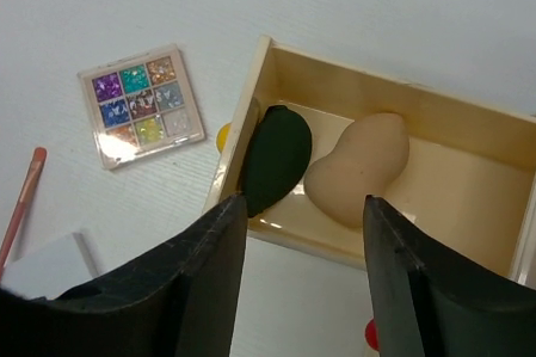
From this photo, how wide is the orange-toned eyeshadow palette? Roughly 72 mm.
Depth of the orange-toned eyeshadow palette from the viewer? Roughly 324 mm.
